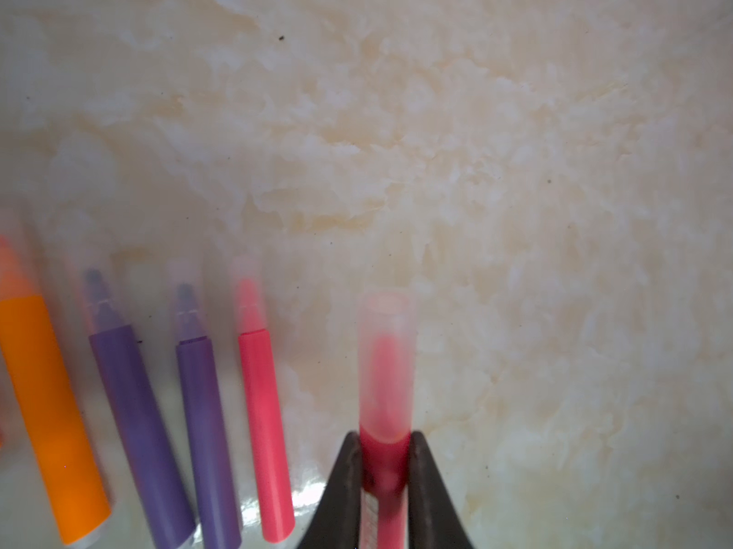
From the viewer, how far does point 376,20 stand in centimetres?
20.6

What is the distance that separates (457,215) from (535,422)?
0.152m

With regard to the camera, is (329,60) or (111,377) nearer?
(111,377)

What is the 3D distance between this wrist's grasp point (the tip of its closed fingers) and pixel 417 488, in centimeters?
2.7

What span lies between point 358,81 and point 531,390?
0.771 feet

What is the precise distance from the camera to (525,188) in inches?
9.23

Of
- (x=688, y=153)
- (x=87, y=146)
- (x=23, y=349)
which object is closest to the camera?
(x=23, y=349)

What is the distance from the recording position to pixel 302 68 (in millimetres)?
187

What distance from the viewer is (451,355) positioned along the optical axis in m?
0.202

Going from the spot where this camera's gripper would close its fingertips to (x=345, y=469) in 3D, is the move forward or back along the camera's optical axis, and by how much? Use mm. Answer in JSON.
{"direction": "back", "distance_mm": 19}

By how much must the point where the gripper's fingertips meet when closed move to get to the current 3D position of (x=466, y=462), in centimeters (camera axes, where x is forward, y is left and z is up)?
(10.3, -6.0, -6.5)

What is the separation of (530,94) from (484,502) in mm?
290

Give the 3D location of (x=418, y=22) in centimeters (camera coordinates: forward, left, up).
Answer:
(21.6, -3.8, 16.8)

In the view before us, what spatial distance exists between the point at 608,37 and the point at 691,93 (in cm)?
13.8

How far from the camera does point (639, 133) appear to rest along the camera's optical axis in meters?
0.286

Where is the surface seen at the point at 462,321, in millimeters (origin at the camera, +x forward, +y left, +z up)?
(207, -66, -30)

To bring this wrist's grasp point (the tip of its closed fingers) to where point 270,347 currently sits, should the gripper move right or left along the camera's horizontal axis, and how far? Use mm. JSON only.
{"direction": "left", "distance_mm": 55}

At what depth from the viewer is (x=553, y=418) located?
0.224m

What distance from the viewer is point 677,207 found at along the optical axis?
29.6cm

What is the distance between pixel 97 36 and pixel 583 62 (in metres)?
0.355

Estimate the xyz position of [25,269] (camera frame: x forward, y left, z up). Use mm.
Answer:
(138, 143, 2)

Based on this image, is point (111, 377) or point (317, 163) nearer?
point (111, 377)

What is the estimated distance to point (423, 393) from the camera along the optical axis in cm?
19.4

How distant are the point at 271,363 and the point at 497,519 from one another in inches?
7.12

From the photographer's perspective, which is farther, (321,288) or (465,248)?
(465,248)

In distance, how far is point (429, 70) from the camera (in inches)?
8.48

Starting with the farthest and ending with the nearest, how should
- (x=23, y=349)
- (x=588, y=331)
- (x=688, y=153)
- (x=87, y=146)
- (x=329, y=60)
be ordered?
1. (x=688, y=153)
2. (x=588, y=331)
3. (x=329, y=60)
4. (x=87, y=146)
5. (x=23, y=349)
